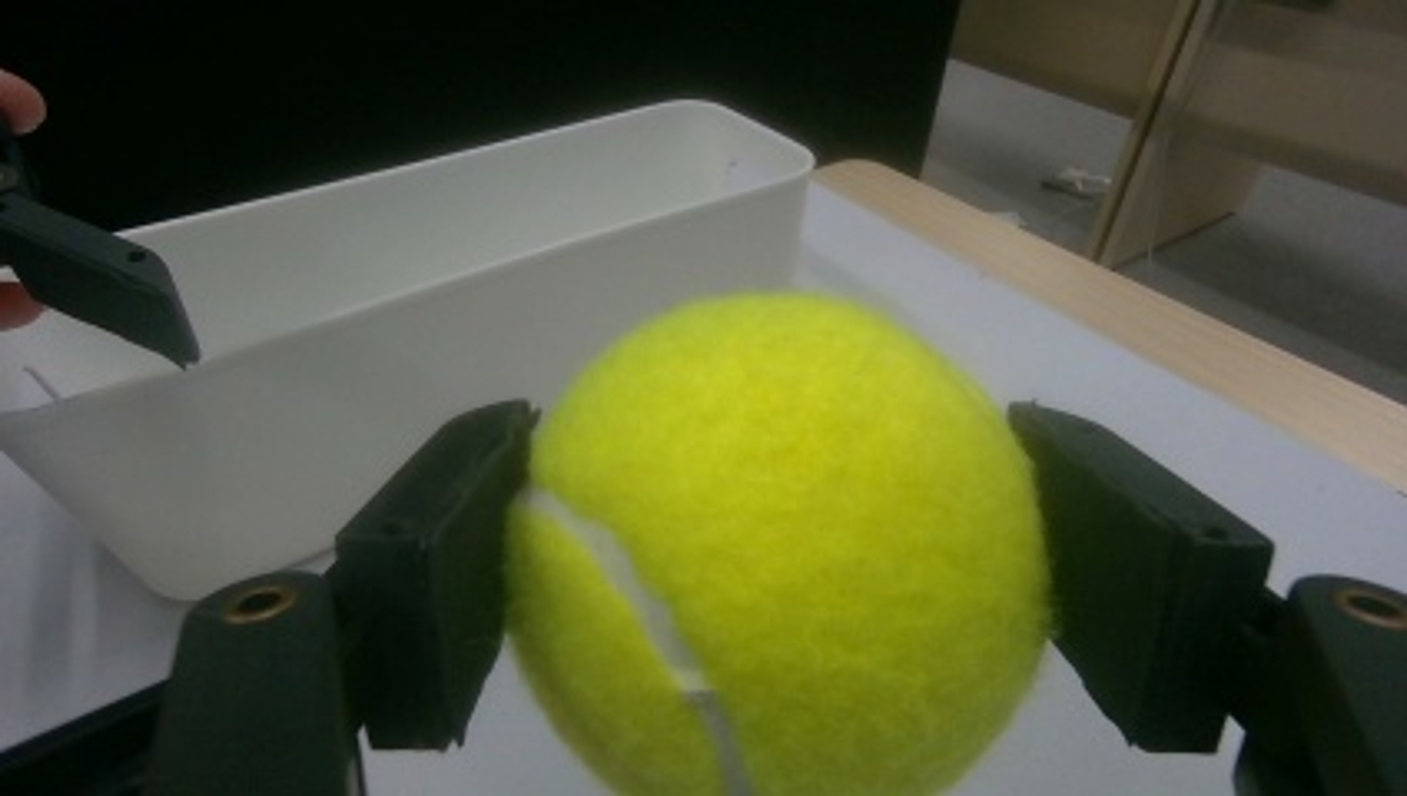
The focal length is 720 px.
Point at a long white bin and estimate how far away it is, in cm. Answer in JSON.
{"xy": [433, 316], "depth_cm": 22.6}
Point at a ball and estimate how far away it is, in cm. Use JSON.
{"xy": [781, 548], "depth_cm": 6.1}
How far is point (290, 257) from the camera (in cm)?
27.7
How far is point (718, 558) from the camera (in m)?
0.061
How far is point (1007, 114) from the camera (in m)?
2.442
